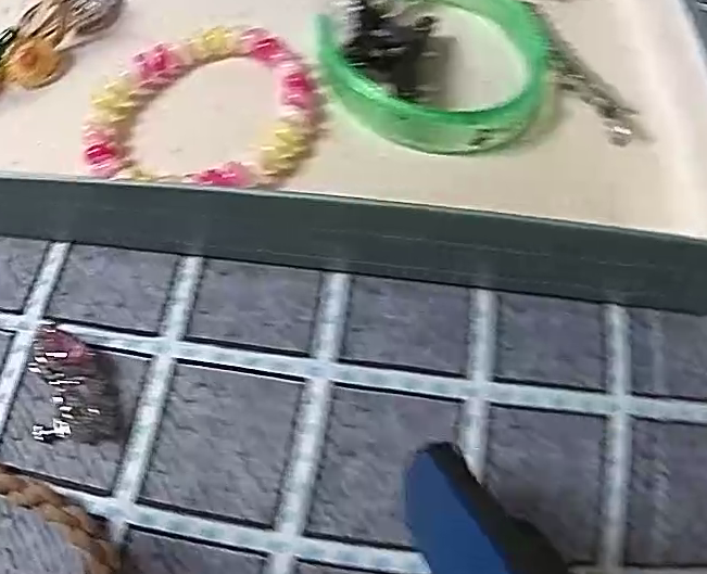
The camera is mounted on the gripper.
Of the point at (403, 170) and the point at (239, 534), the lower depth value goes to the point at (239, 534).
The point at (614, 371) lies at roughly one hundred seventy millimetres from the camera.
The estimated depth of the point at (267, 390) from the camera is one hundred sixty-two millimetres.
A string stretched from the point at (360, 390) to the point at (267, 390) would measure twenty-three millimetres.
